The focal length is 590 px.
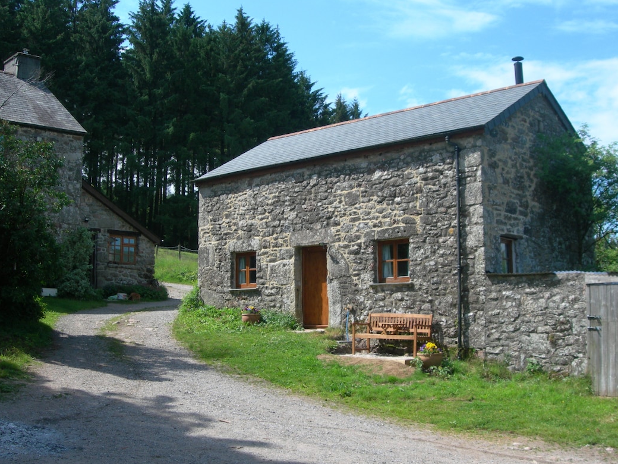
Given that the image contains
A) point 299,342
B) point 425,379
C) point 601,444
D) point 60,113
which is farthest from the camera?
point 60,113

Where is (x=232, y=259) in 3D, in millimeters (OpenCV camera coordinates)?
(-2105, 756, 16060)

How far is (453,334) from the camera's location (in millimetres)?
11561

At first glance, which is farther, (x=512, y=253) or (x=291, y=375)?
(x=512, y=253)

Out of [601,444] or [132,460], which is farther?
[601,444]

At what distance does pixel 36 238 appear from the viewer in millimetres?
10915

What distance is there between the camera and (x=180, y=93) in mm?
36728

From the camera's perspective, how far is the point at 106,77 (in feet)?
116

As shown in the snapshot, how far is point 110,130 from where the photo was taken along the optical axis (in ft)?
113

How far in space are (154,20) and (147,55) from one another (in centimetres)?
263

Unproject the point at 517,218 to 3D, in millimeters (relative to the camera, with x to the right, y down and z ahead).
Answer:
(4434, -283, 12561)

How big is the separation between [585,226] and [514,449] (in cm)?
916

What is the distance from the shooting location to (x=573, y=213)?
14448mm

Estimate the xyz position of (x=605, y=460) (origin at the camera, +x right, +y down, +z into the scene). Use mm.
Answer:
(3273, 2520, 6495)

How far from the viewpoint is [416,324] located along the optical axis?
11.7 m

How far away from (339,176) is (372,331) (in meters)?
3.72

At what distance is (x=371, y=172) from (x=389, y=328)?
350 cm

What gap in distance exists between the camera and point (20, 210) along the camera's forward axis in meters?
10.8

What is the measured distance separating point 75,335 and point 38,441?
7.56m

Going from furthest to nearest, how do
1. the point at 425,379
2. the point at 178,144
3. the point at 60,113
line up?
1. the point at 178,144
2. the point at 60,113
3. the point at 425,379

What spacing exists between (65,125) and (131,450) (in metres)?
17.6

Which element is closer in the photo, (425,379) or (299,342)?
(425,379)

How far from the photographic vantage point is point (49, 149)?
11940 millimetres
